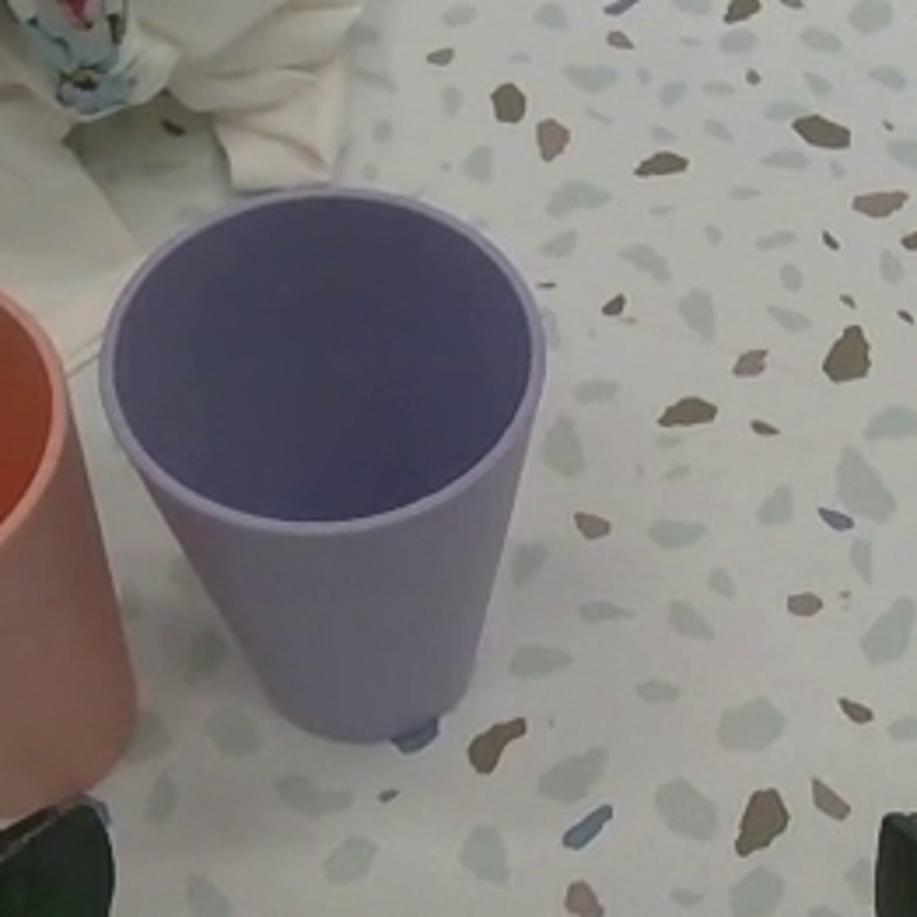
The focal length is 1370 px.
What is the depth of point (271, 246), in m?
0.292
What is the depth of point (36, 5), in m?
0.365
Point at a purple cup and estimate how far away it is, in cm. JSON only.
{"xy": [320, 365], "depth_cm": 32.1}
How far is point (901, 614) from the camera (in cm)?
39.4
